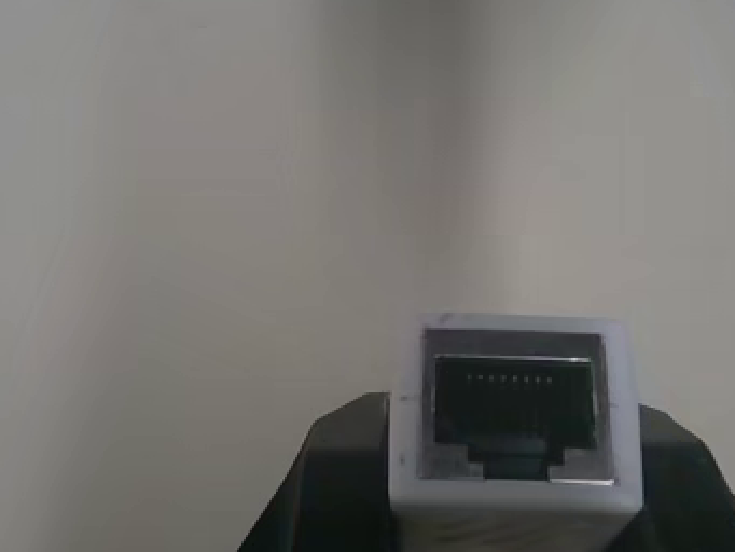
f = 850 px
1. What's the z-distance of the white coupler at pixel (x=514, y=451) from the camera?
Options: 6.9 cm | 14.7 cm
6.9 cm
2. How far back from the lens is the point at (x=483, y=428)?
Options: 7.0 cm | 12.4 cm
7.0 cm
3. Distance of the white coupler at pixel (x=514, y=451) relative to the point at (x=283, y=212)?
Options: 1.8 cm | 2.6 cm | 3.9 cm | 5.8 cm
5.8 cm
4. Give the 3D distance separating the point at (x=552, y=14) and the point at (x=270, y=367).
Options: 7.0 cm | 4.9 cm
7.0 cm
5. The point at (x=283, y=212) is how far from the camera?
Options: 11.7 cm | 22.5 cm
11.7 cm
6. What's the distance from my viewpoint to the point at (x=65, y=447)?
Options: 10.2 cm | 42.5 cm | 5.0 cm | 20.9 cm
10.2 cm
7. How far away from the viewer does the point at (x=552, y=14) sit?
Options: 13.2 cm | 6.2 cm
13.2 cm
